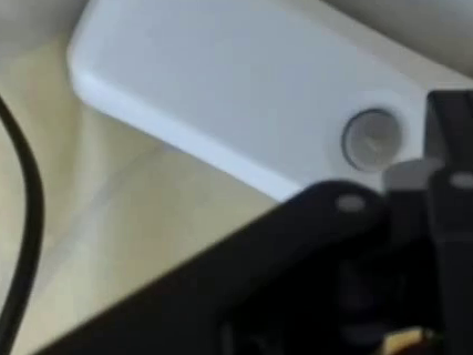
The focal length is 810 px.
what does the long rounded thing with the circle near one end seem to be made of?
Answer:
it looks like it's made of smooth plastic.
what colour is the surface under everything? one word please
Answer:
beige
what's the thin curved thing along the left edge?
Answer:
looks like a cable
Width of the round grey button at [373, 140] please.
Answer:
Approx. 14mm
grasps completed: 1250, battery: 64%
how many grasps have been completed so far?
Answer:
1250 grasps
